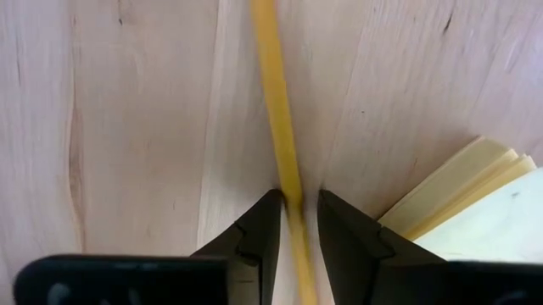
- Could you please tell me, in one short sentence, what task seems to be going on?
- The gripper seems to be lining up to pick up, or put down, the long thin item between its jaws.
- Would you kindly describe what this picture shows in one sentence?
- A dark two-fingered gripper is positioned over a thin yellow stick on a pale wooden surface, with some cream and whitish items partly visible at the right edge.
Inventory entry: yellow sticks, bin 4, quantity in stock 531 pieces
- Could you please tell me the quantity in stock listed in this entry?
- 531 pieces
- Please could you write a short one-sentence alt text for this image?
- Black gripper jaws on either side of a slender yellow rod above light wood.
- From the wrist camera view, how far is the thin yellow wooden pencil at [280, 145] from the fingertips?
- 1.1 inches
